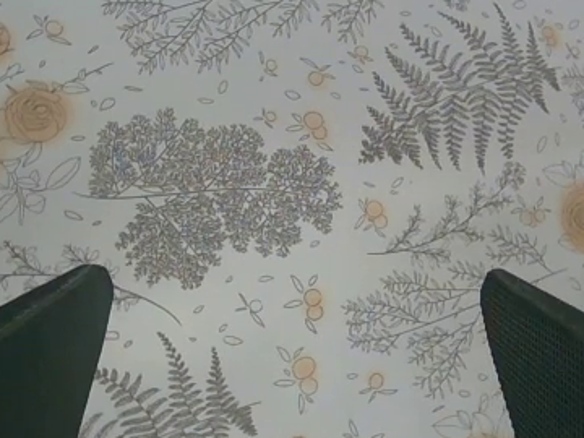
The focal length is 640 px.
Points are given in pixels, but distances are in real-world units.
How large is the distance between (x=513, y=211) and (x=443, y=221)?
51mm

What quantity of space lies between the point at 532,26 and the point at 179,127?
24.3cm

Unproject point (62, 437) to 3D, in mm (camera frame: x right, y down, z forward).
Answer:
(-45, 42, 124)

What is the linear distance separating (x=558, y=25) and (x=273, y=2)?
200 millimetres

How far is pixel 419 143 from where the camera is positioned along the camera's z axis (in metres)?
0.369

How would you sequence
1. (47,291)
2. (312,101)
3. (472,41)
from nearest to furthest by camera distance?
1. (47,291)
2. (312,101)
3. (472,41)

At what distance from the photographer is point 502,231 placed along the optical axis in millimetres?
383

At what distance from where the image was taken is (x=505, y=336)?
5.22 inches

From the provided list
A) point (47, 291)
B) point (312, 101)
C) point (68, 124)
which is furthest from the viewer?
point (312, 101)

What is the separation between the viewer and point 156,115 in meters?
0.318

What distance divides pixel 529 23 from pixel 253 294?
0.252 m

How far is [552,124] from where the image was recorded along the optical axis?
0.405m

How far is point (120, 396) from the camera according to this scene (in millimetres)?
300

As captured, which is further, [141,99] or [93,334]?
[141,99]

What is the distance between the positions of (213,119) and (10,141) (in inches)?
3.84

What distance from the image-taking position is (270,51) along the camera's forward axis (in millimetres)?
342

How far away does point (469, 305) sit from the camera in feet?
1.216

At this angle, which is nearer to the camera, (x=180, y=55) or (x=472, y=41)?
(x=180, y=55)

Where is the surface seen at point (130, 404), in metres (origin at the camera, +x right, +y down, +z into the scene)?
(-0.076, 0.088, 0.302)

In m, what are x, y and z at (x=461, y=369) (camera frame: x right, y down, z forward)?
(0.097, 0.086, 0.365)

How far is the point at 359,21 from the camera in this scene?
363 mm

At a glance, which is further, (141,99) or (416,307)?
(416,307)

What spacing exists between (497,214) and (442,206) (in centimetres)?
3.9
